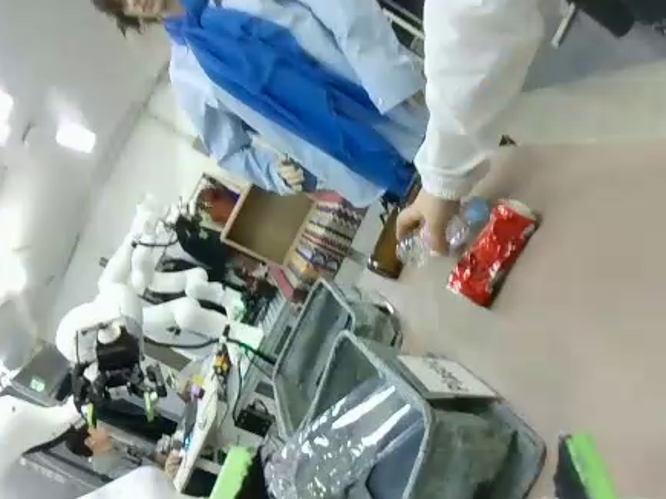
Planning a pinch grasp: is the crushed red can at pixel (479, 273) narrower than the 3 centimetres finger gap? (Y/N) N.
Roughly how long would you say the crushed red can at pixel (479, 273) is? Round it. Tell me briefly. 12 centimetres or so.
